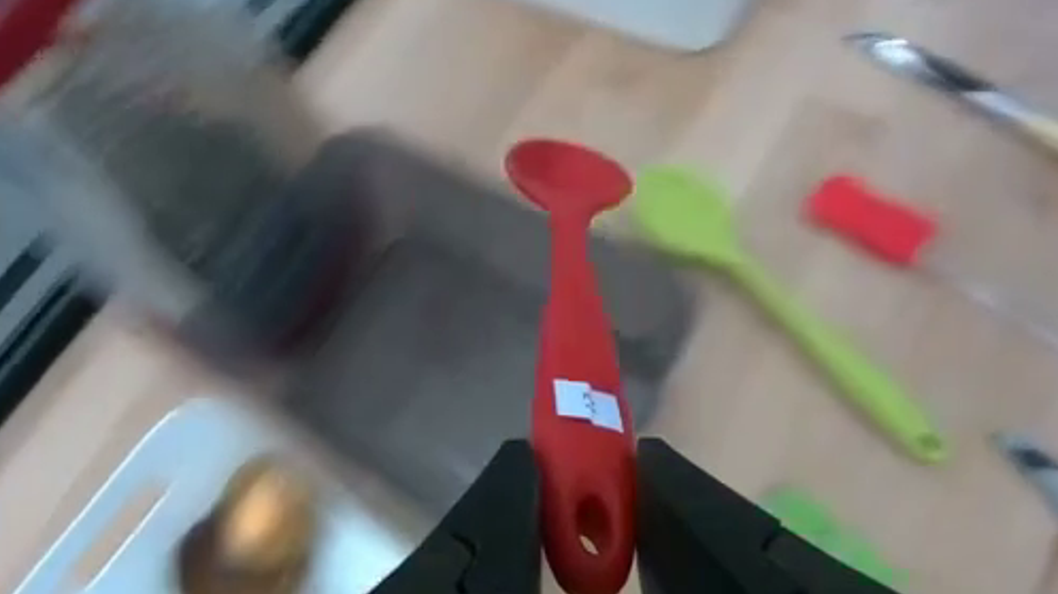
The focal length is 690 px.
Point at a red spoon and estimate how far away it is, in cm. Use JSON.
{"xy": [594, 548], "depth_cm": 9.5}
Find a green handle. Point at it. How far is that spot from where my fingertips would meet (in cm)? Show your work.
Where the fingertips would meet: pixel (586, 466), depth ≈ 11.0 cm
Green handle: pixel (880, 399), depth ≈ 31.0 cm
Ahead = object depth - fingertip depth = 31.0 - 11.0 = 20.0 cm
Right of the fingertips ≈ 15.1 cm
Down from the fingertips ≈ 0.5 cm
Total distance = √(ahead² + right² + down²) = √(20.0² + 15.1² + 0.5²) = 25.1 cm
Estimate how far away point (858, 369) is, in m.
0.317
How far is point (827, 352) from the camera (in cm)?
32.3
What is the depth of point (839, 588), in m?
0.061
